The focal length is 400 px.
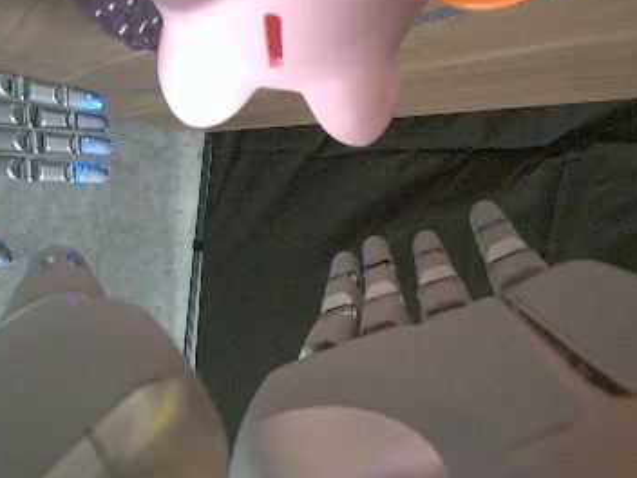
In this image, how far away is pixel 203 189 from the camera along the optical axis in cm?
103.6

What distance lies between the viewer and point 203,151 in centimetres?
105.2

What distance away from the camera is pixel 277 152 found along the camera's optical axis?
854 millimetres

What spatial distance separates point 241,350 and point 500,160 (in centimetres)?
65.2

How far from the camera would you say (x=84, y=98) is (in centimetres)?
34.4

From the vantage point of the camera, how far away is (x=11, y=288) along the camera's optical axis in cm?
78.6

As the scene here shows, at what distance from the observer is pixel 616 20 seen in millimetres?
307

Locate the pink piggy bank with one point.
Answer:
(283,0)

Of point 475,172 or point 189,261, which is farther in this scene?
point 189,261

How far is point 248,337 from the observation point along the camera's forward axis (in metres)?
0.899

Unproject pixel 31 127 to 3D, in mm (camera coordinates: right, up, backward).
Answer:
(-239, 85, -336)

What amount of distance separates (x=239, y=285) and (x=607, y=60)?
757mm

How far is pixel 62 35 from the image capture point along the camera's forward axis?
1.537 ft

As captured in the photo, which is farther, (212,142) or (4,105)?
(212,142)

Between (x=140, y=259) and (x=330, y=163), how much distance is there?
529 mm

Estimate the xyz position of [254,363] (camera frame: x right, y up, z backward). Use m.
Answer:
(-0.141, -0.250, -0.886)

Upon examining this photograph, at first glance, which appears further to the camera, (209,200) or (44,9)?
(209,200)

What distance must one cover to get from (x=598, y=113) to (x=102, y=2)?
52.8 centimetres
